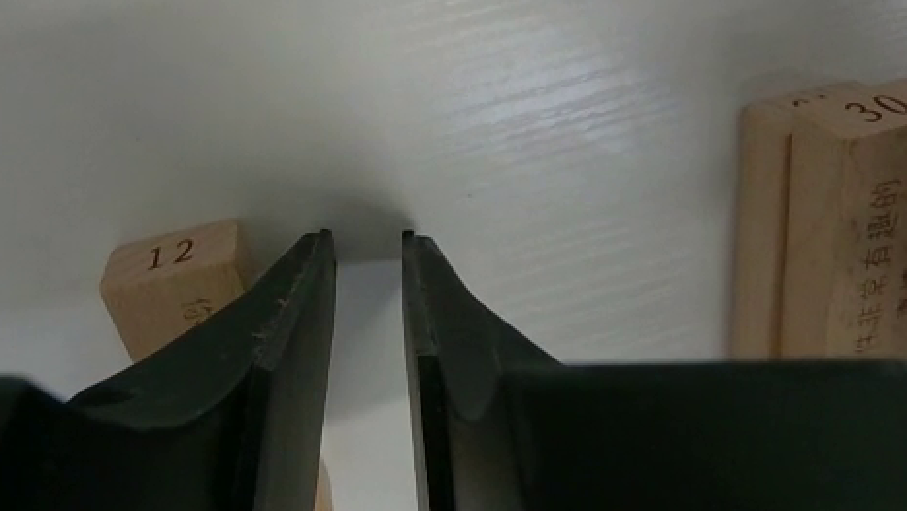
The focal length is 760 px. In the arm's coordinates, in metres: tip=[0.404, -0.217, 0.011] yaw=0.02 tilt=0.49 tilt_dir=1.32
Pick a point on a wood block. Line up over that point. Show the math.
Wood block: at (880, 154)
Spot straight below the gripper: (362, 247)
Error right in the picture ≈ 0.087 m
Error up in the picture ≈ 0.025 m
Picture right, in the arm's axes = (cos(yaw), sin(yaw)) = (cos(0.02), sin(0.02)) = (1.000, 0.020)
Picture up, in the arm's axes = (-sin(yaw), cos(yaw)) = (-0.020, 1.000)
Move = error right × picture right + error up × picture up = 0.087 × (1.000, 0.020) + 0.025 × (-0.020, 1.000) = (0.086, 0.027) m
Target = tip + move = (0.404, -0.217) + (0.086, 0.027) = (0.490, -0.190) m
Distance to move = √(0.086² + 0.027²) = 0.090 m
Lined up before the move (within 0.02 m)? 0.090 ≥ 0.02, so no
